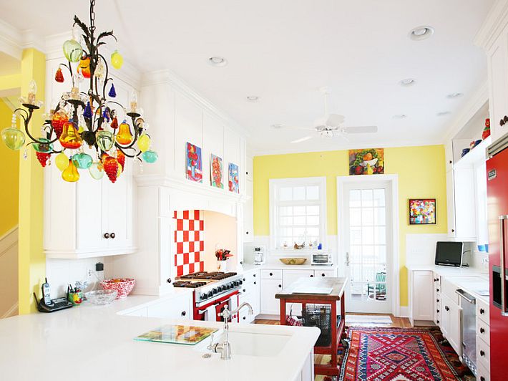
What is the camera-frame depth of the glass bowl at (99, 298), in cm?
282.4
